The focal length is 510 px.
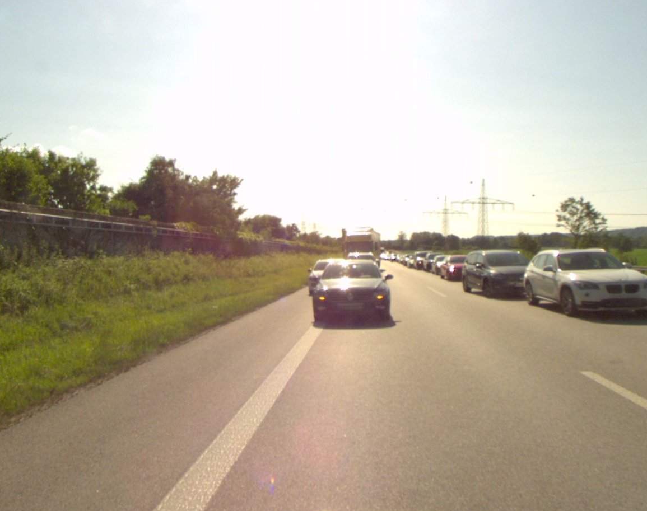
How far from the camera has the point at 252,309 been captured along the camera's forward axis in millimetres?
15930

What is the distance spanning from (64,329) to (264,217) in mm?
46149

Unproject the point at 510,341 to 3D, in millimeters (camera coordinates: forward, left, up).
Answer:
(9649, -3361, -1582)

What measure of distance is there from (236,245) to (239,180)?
4.47 meters

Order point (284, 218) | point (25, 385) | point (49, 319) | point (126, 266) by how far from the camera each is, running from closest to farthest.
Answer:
point (25, 385)
point (49, 319)
point (126, 266)
point (284, 218)

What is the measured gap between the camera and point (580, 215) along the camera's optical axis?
68633mm

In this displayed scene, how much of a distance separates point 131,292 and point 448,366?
35.7 ft

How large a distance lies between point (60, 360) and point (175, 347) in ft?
7.60

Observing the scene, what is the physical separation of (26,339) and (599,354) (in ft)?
32.7

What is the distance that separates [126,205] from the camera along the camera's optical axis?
843 inches

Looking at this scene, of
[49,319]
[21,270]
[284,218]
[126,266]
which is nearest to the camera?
[49,319]

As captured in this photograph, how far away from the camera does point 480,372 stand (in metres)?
7.18

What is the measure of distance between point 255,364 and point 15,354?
4.47m

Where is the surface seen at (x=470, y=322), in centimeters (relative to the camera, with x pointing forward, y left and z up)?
(1220, -337, -157)

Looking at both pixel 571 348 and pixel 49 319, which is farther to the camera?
pixel 49 319

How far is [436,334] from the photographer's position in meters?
10.5

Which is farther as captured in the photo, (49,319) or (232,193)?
(232,193)

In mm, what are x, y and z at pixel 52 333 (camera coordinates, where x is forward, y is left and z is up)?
(9935, 5552, -1578)

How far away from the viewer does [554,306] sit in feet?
49.4

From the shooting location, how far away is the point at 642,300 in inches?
443

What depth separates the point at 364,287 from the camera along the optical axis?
11967 mm

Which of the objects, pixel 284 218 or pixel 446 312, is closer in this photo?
pixel 446 312

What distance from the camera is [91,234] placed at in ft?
51.8
